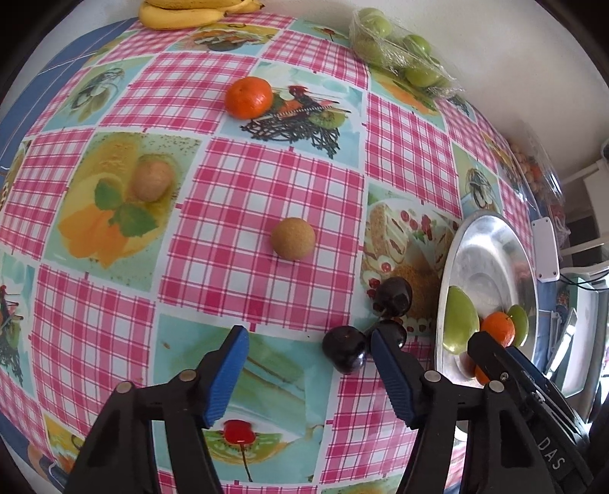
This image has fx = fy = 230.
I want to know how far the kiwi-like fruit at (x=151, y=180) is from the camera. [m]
0.110 m

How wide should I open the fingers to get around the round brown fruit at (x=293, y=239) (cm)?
2.6 cm

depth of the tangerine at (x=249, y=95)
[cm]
13.1 cm

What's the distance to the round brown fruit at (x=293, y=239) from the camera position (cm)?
12.9 cm

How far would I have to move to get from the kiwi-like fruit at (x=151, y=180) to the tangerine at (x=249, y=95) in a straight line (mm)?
90 mm

